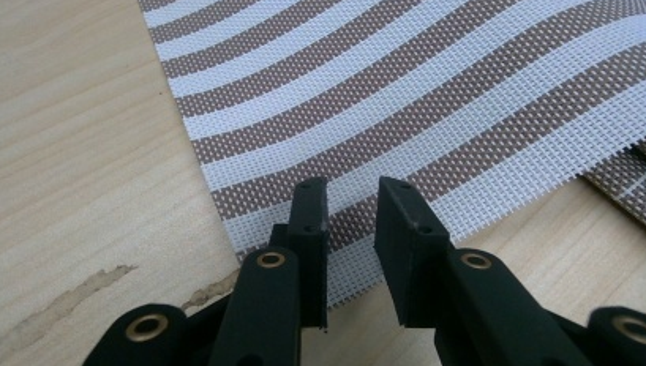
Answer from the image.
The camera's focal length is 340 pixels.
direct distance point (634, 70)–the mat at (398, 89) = 7.5 cm
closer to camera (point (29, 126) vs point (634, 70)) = Point (634, 70)
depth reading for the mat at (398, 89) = 12.2 cm
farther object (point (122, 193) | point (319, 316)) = Point (122, 193)
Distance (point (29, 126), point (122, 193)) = 5.2 cm
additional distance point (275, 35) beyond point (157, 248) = 3.8 cm
